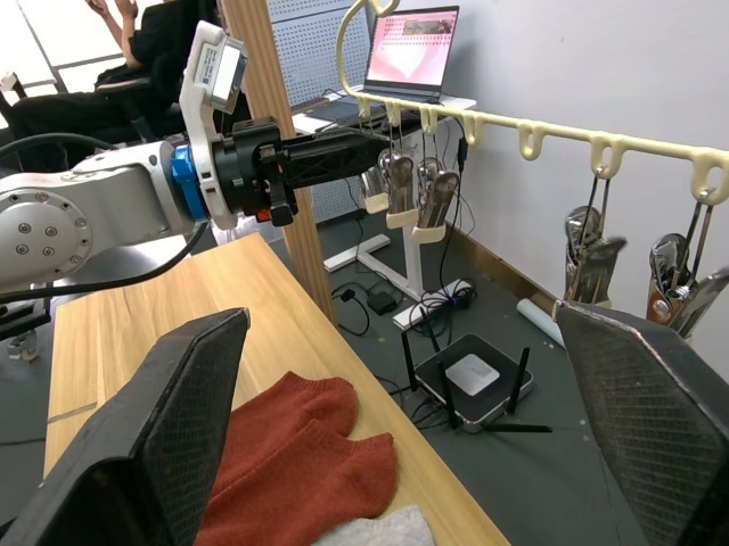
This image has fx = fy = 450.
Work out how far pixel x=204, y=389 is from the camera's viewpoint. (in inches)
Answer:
about 3.0 inches
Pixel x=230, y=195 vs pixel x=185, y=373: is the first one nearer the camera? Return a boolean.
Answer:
false
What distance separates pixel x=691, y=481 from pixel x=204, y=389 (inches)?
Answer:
about 3.0 inches
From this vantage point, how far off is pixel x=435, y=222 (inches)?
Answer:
about 12.8 inches
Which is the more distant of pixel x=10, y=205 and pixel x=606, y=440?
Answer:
pixel x=10, y=205
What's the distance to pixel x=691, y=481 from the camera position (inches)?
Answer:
about 2.5 inches
